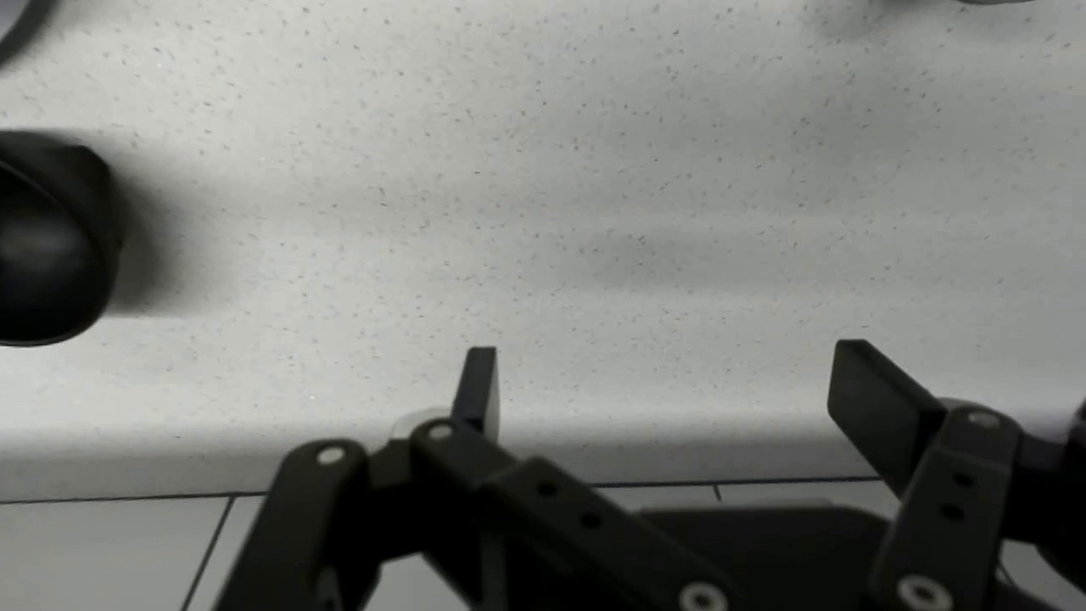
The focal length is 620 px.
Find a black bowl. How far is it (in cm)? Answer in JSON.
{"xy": [69, 202], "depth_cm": 29.6}
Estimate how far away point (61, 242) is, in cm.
35.5
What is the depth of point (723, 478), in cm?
53.4
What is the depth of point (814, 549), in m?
0.086
